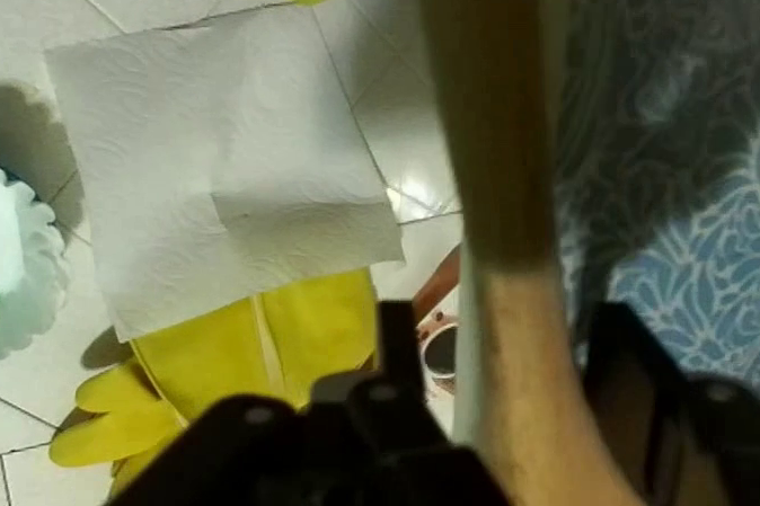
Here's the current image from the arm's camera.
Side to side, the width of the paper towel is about 18 cm.
